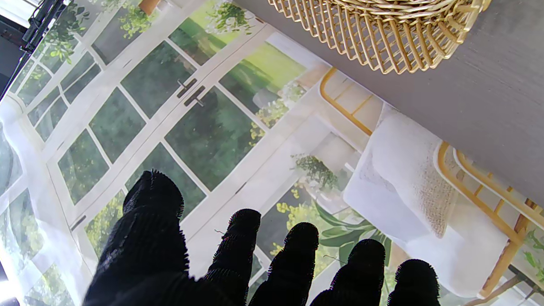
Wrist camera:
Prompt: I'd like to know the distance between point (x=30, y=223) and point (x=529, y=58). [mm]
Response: I get 1194 millimeters.

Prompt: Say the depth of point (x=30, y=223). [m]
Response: 0.755 meters, roughly.

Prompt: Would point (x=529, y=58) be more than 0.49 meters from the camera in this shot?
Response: no

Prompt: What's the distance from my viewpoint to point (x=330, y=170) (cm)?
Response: Point (x=330, y=170) sits about 52.7 centimeters away.

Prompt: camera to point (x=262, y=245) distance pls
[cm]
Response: Depth: 54.7 centimeters.

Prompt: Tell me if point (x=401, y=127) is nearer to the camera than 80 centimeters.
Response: yes

